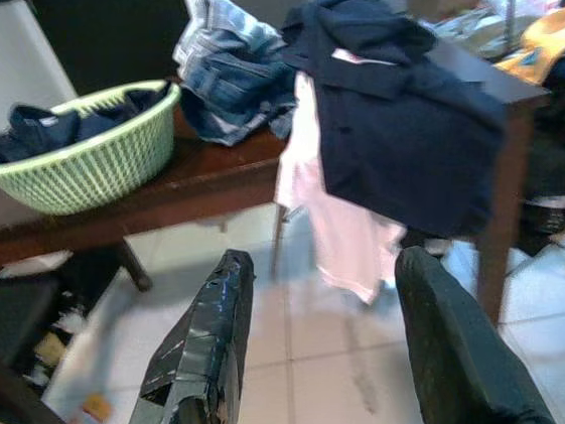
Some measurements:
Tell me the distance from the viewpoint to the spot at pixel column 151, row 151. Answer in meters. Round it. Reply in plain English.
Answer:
Relative to the camera, the spot at pixel column 151, row 151 sits at a depth of 0.54 m.
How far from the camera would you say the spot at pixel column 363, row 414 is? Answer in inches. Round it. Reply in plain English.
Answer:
The spot at pixel column 363, row 414 is at a depth of 36 in.
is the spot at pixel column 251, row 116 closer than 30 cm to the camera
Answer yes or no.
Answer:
No
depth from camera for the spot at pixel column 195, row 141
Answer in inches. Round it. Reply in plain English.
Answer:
The spot at pixel column 195, row 141 lies at roughly 25 in from the camera.
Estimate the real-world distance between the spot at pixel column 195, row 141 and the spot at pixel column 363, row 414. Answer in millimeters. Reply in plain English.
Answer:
The real-world distance between the spot at pixel column 195, row 141 and the spot at pixel column 363, row 414 is approximately 706 mm.
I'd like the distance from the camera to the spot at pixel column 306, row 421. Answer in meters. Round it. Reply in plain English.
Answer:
From where the picture was taken, the spot at pixel column 306, row 421 is about 0.94 m away.
